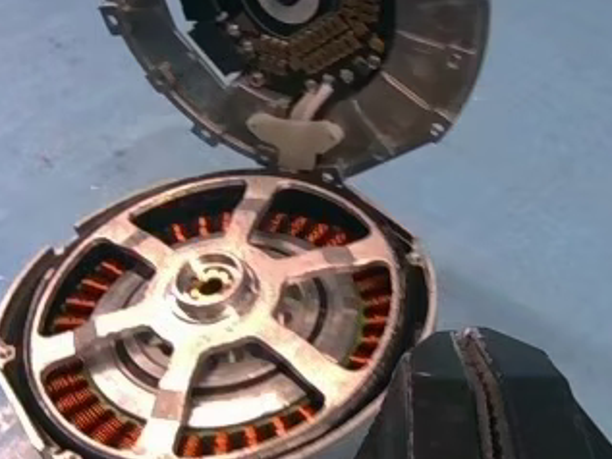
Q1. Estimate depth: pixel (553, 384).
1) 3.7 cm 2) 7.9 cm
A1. 2)

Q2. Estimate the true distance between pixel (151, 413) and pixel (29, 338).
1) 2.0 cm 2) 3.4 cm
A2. 2)

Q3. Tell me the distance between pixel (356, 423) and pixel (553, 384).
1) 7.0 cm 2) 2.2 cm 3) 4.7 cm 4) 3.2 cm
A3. 1)

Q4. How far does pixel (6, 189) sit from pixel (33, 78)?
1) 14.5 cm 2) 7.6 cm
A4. 2)

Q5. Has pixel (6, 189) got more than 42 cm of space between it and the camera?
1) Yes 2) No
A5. 2)

